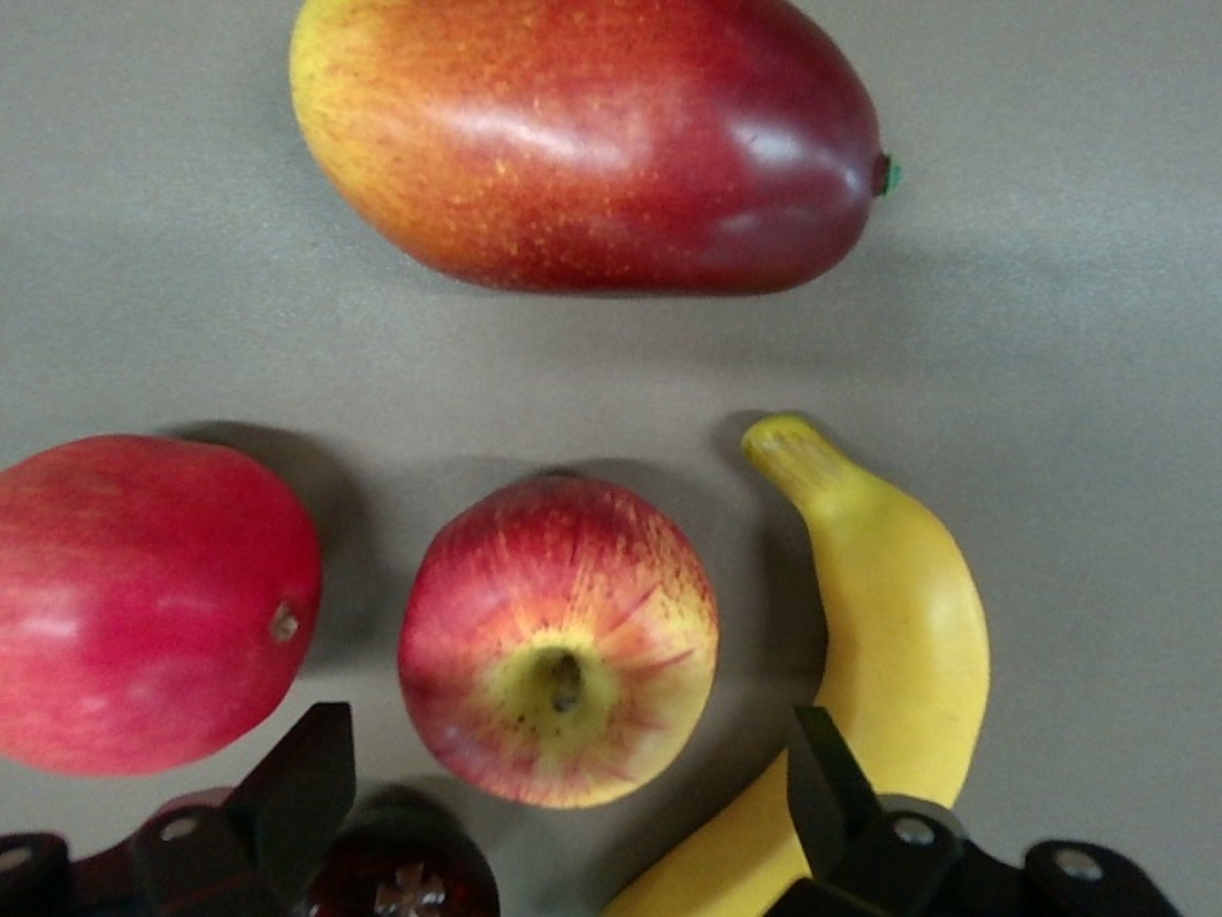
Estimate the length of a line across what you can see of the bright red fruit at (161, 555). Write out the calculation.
Actual span ≈ 7.2 cm
Edges: (161, 438), (161, 770)
Apparent span = 770 - 438 = 332 px
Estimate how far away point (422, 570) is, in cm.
15.6
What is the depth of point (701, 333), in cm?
19.6
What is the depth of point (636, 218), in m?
0.136
